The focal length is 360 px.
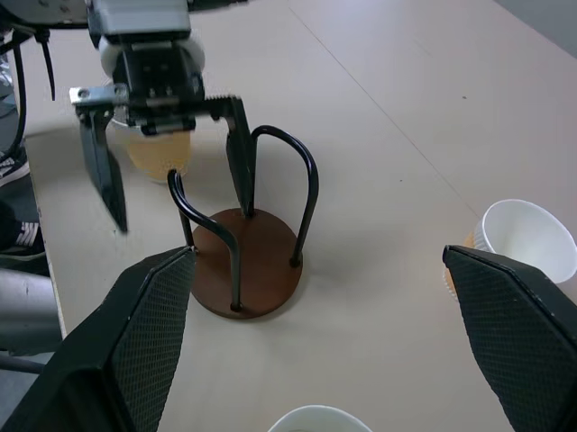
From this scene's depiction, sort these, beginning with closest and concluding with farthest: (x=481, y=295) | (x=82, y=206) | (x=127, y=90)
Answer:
(x=481, y=295) → (x=127, y=90) → (x=82, y=206)

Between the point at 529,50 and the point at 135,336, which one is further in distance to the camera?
the point at 529,50

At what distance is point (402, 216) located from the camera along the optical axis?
14.27 inches

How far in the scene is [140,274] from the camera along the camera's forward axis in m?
0.076

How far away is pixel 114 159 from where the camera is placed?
0.205m

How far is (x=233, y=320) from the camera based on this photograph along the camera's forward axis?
0.287 m

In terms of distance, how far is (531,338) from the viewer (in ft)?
0.220

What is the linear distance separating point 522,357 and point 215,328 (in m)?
0.243

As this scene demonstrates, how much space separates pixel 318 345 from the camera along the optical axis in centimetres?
28.5

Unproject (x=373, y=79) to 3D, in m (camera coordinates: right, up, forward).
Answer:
(0.123, 0.189, 0.484)

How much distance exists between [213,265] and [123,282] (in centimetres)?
23.3

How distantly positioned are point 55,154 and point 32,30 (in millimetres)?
134

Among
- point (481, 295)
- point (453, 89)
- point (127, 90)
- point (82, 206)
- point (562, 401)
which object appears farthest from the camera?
point (453, 89)

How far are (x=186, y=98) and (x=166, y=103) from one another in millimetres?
13

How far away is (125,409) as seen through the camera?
0.198 feet

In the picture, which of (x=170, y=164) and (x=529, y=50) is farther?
(x=529, y=50)

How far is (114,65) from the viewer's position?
21.0cm

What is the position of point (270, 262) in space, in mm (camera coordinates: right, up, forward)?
(-11, -39, 312)

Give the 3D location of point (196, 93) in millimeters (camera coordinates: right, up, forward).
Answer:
(-52, 75, 214)

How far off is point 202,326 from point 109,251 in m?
0.108

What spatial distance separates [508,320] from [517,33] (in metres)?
0.721

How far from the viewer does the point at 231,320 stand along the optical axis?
28.7 cm

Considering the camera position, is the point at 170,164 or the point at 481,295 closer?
the point at 481,295
